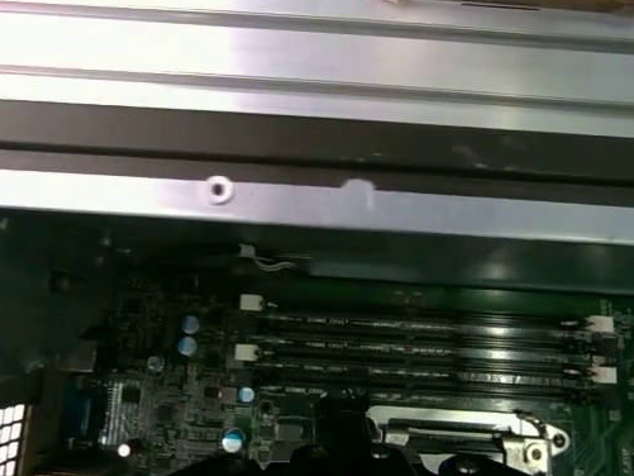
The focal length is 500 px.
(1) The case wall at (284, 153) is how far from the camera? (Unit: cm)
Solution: It's 8.3 centimeters away.
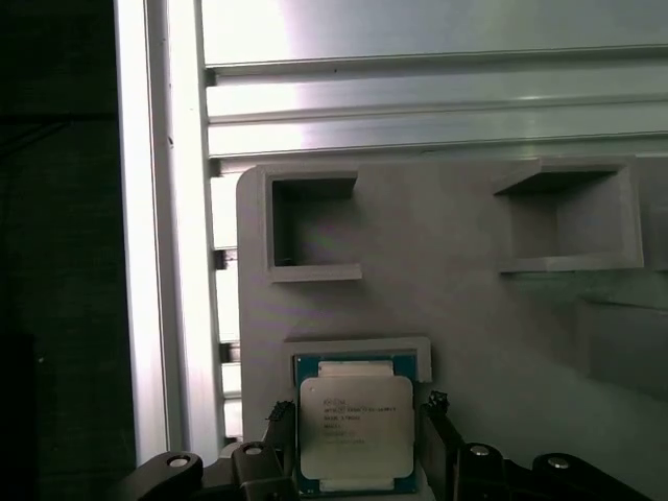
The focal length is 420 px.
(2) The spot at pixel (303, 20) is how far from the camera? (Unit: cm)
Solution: It's 18.2 centimeters away.
